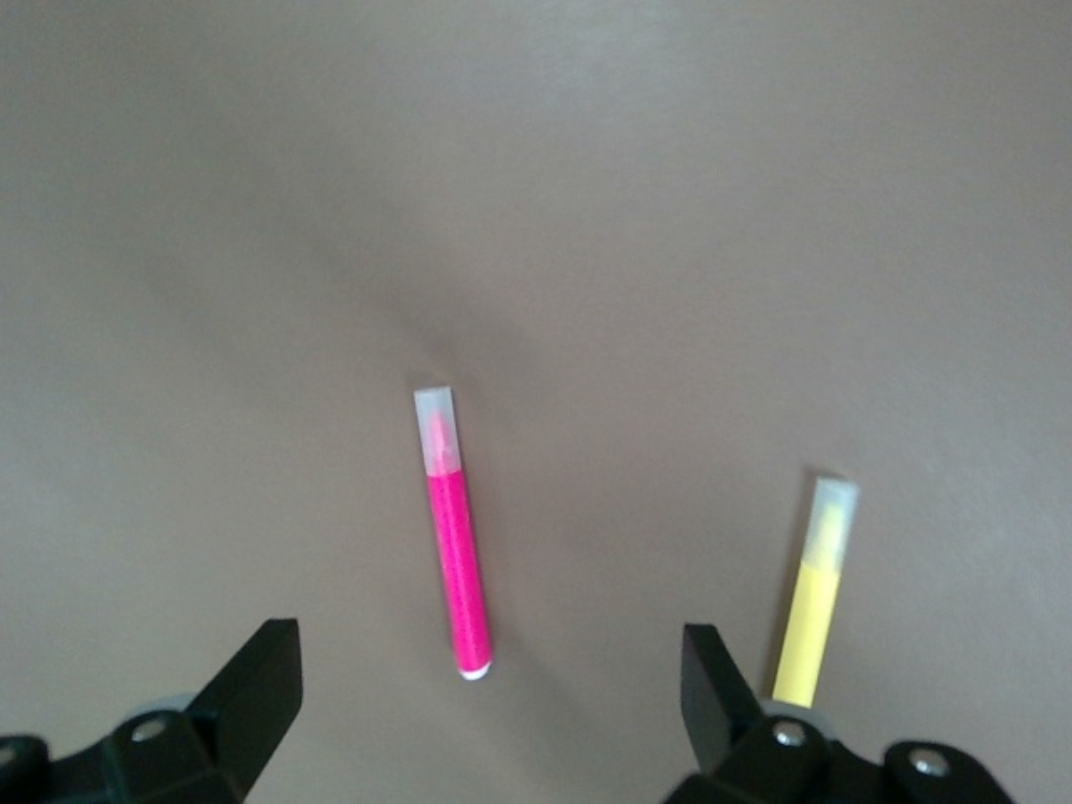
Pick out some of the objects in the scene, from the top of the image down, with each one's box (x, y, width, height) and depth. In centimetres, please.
- pink marker: [415, 387, 77, 293], 27.5 cm
- yellow marker: [772, 479, 87, 228], 26.7 cm

